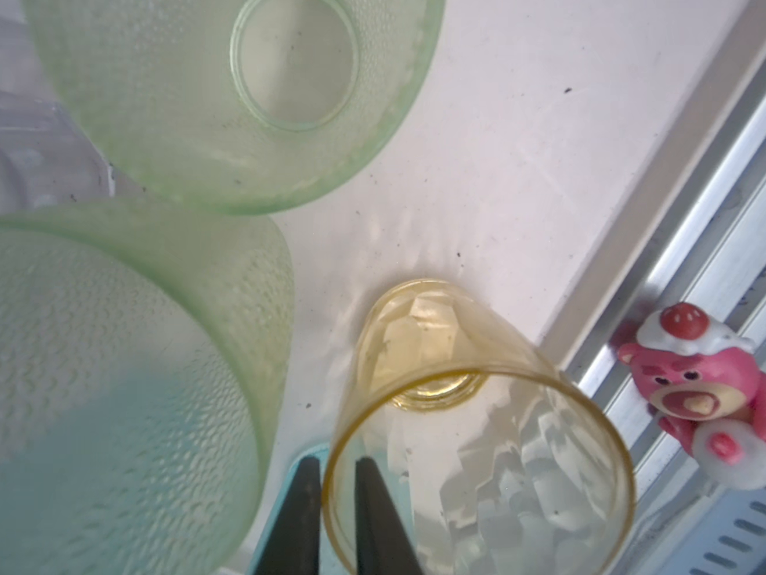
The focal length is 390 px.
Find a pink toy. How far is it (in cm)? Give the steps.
Pixel: (700, 377)
Endpoints: (680, 443), (753, 357)
Span in pixels = sqrt((753 - 680)^2 + (443 - 357)^2) = 113 px
True span: about 4.1 cm
Depth = focal length * true span / span in pixels = 390 * 4.1 / 113 = 14.2 cm
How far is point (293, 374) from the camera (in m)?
0.176
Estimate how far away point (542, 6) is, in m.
0.132
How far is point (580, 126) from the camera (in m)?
0.142
